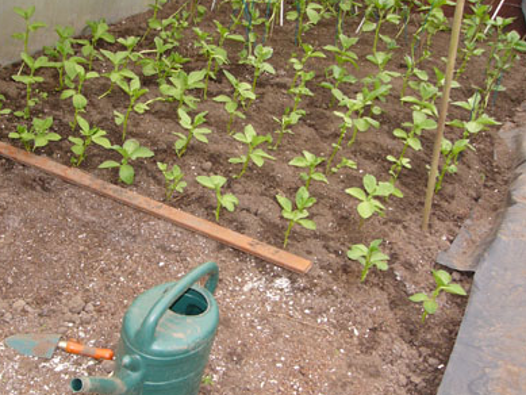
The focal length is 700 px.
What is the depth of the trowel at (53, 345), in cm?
172.5
